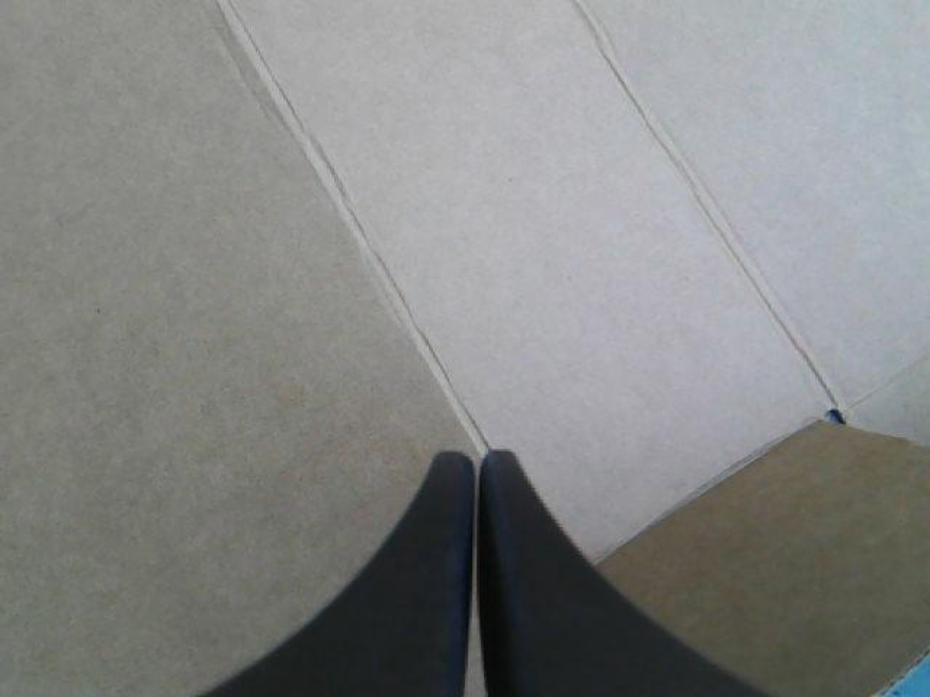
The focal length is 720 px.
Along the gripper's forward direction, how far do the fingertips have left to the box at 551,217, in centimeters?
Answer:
12
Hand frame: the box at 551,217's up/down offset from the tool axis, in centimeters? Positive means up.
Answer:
2
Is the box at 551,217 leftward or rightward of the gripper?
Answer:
right
